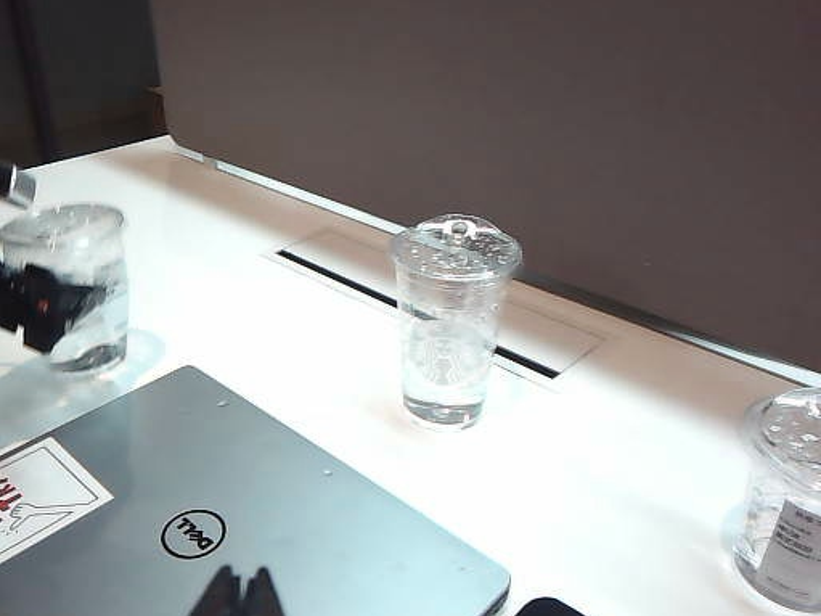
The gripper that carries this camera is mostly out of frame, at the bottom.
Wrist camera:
(1) Along the gripper's pointing direction, how far is the fingertip plane from the white sticker near [5, 509]?
(A) 0.06 metres
(B) 0.28 metres
(C) 0.10 metres
(D) 0.16 metres
Solution: B
(2) Is the silver Dell laptop near [90, 534] beyond where the jaws end up after a 0.2 metres advance along their pointing direction?
(A) No
(B) Yes
Solution: B
(3) From fingertips to the cup near [455, 261], what's the distance?
(A) 0.96 metres
(B) 0.44 metres
Solution: B
(4) Gripper needs to go left or right to reach the white sticker near [5, 509]?
(A) left
(B) right
Solution: A
